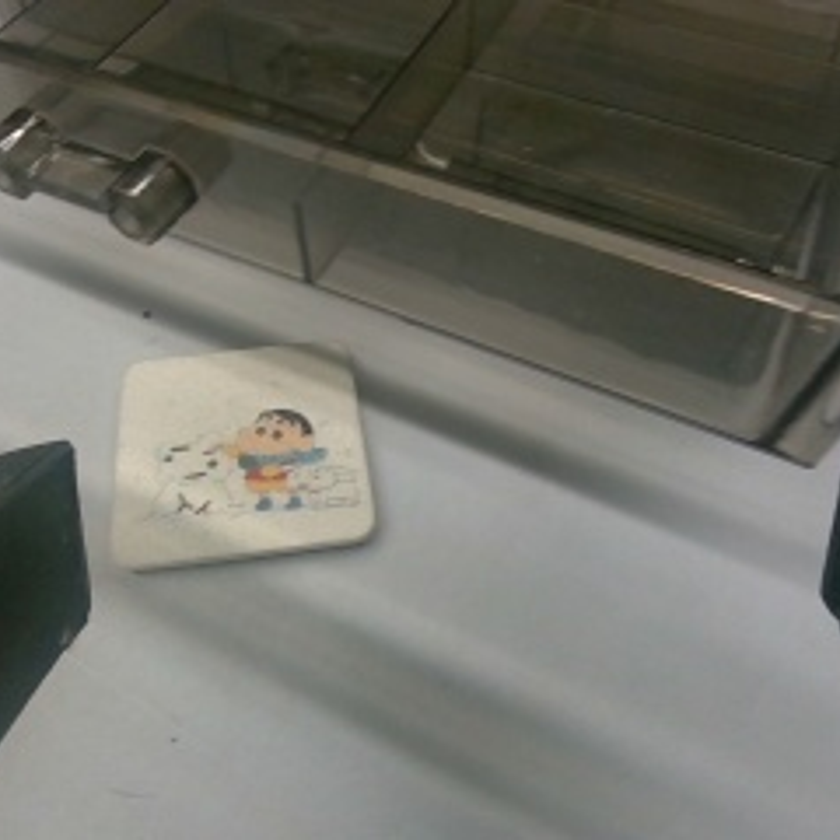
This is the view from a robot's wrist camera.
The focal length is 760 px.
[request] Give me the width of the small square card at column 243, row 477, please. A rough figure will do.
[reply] Approximately 0.06 m.
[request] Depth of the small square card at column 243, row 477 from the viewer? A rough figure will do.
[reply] Approximately 0.17 m.
